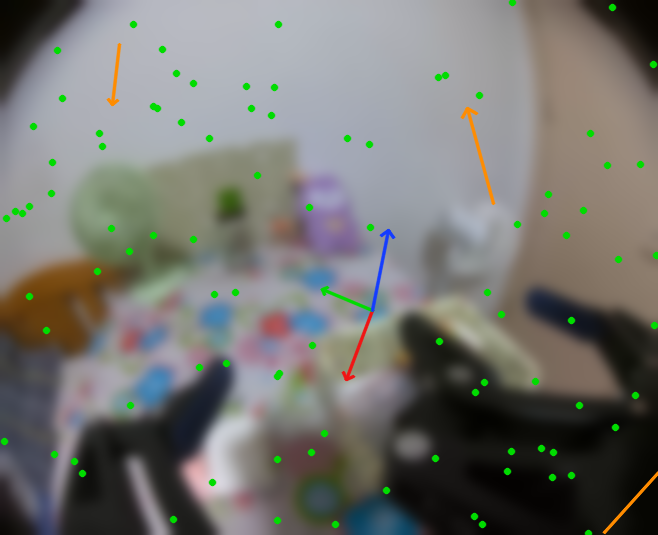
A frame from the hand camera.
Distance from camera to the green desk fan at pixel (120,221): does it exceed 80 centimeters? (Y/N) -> N
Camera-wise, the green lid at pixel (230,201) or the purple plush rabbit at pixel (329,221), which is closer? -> green lid
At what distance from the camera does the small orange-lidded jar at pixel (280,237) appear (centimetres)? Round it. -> 62
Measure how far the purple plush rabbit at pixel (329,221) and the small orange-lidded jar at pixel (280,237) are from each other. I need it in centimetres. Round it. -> 13
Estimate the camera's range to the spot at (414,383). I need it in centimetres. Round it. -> 27
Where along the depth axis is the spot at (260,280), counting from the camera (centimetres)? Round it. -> 53
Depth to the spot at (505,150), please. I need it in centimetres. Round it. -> 76
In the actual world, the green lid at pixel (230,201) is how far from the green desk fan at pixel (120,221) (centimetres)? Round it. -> 24
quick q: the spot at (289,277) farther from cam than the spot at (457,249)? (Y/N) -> N
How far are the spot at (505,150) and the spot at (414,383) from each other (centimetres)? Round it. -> 105
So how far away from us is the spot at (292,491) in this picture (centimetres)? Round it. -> 19
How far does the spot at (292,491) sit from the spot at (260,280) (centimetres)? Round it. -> 42
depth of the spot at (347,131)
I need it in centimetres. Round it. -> 60
